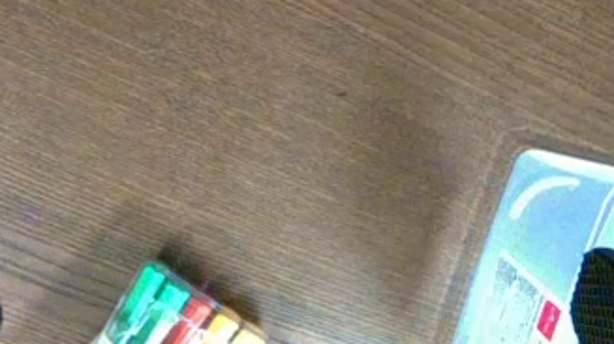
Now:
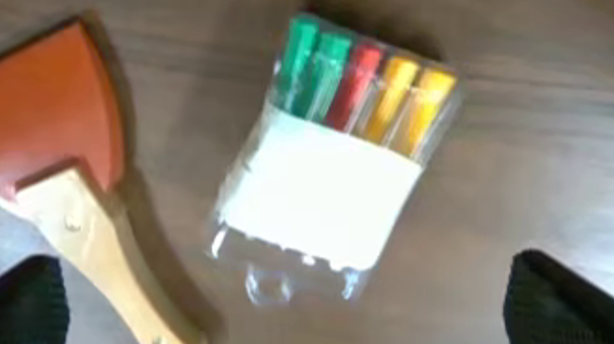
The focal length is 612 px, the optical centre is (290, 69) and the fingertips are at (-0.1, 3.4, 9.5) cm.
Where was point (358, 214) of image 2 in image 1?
out of view
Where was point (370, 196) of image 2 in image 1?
out of view
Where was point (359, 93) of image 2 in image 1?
[184, 342]
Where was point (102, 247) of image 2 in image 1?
out of view
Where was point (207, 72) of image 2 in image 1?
[57, 289]
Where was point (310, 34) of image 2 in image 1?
[157, 282]
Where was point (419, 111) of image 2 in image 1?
out of view
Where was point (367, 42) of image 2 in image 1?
[201, 297]
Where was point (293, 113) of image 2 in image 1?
out of view
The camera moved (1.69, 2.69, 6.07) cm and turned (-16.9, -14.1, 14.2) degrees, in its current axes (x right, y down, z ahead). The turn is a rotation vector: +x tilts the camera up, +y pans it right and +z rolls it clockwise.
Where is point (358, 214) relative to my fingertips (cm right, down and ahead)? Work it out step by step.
Same point in image 1: out of view, so can't triangulate
Estimated depth ≈ 23.5 cm
Right of the camera = (x − centre x) × depth / focal length = (358 − 290) × 23.5 / 612 = 2.6 cm
Down from the camera = (y − centre y) × depth / focal length = (214 − 69) × 23.5 / 612 = 5.6 cm
Offset = (right, down, depth) − fingertips = (2.6, 5.6, 23.5) − (-0.1, 3.4, 9.5) = (2.7, 2.2, 14.0) cm
Is that point where the fingertips would close? no
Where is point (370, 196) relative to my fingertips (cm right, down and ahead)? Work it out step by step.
Same point in image 1: out of view, so can't triangulate
Estimated depth ≈ 23.3 cm
Right of the camera = (x − centre x) × depth / focal length = (370 − 290) × 23.3 / 612 = 3.0 cm
Down from the camera = (y − centre y) × depth / focal length = (196 − 69) × 23.3 / 612 = 4.8 cm
Offset = (right, down, depth) − fingertips = (3.0, 4.8, 23.3) − (-0.1, 3.4, 9.5) = (3.1, 1.4, 13.8) cm
Is that point where the fingertips would close? no
